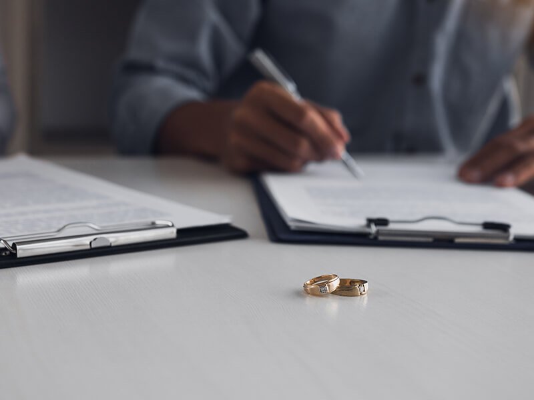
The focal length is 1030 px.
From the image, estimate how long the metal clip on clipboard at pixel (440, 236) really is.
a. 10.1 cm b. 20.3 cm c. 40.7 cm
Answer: a. 10.1 cm
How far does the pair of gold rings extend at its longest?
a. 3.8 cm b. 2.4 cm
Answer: a. 3.8 cm
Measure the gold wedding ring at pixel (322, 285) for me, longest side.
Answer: 2.1 cm
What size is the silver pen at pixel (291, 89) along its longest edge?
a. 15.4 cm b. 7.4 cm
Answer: a. 15.4 cm
